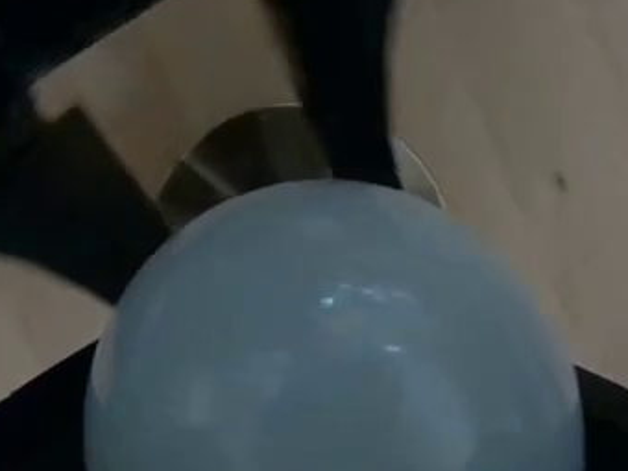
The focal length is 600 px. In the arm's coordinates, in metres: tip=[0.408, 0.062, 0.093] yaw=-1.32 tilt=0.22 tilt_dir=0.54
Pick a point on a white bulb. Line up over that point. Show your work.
White bulb: pixel (331, 425)
Spot straight below the gripper: (307, 338)
Offset right in the picture ~ 0.001 m
Offset up in the picture ~ 0.007 m (as if seen from straight overhead; perspective puts the point's pixel below the landing spot)
Picture right, in the arm's axes = (cos(yaw), sin(yaw)) = (cos(-1.32), sin(-1.32)) = (0.248, -0.969)
Picture up, in the arm's axes = (-sin(yaw), cos(yaw)) = (0.969, 0.248)
Move = offset right * picture right + offset up * picture up = 0.001 * (0.248, -0.969) + 0.007 * (0.969, 0.248) = (0.007, 0.001) m
New position = tip + move = (0.408, 0.062) + (0.007, 0.001) = (0.415, 0.063) m
Distance to move = sqrt(0.007**2 + 0.001**2) = 0.007 m
Already lined up (within 0.02 m)? 0.007 < 0.02, so yes
